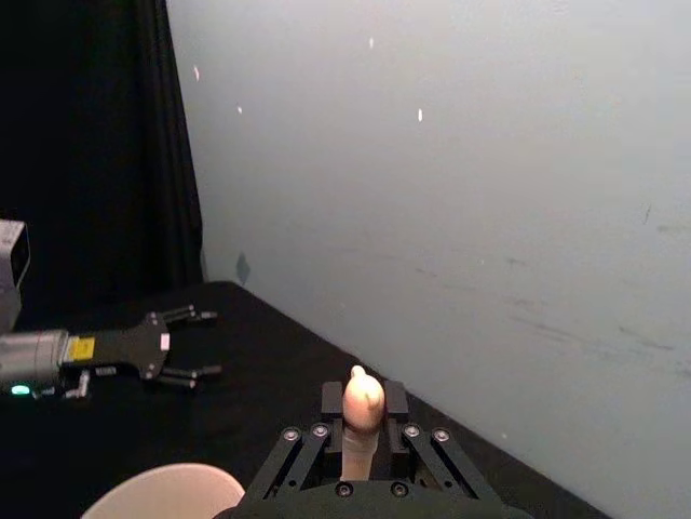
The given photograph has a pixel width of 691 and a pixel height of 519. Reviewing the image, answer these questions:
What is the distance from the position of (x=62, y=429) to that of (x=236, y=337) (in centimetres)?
27.8

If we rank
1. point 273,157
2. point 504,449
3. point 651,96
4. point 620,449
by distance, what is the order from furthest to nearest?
point 273,157
point 504,449
point 620,449
point 651,96

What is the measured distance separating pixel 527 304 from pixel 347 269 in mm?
280

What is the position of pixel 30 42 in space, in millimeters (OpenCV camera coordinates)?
(-599, -416, 809)

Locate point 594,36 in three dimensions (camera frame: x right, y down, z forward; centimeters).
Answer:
(19.7, -17.5, 32.9)

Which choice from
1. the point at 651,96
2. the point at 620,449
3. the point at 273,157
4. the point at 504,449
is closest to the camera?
the point at 651,96

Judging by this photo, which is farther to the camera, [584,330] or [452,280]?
[452,280]

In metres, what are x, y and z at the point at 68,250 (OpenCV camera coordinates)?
(-0.600, -0.021, 0.922)

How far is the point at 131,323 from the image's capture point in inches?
30.47

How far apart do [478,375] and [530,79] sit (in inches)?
12.42

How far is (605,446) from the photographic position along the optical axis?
393 millimetres

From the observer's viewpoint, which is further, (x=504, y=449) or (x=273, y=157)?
(x=273, y=157)

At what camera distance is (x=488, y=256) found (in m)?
0.45

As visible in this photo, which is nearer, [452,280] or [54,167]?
[452,280]

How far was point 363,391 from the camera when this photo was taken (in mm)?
150

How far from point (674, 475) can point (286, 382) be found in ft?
1.43

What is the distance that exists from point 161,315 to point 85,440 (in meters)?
0.18

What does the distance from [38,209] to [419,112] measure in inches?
32.25

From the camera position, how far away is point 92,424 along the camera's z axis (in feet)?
1.70

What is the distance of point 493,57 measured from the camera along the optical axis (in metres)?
0.39

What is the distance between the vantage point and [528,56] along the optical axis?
37.0 cm

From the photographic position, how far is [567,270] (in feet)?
1.26

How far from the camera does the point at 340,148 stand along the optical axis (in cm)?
58.9
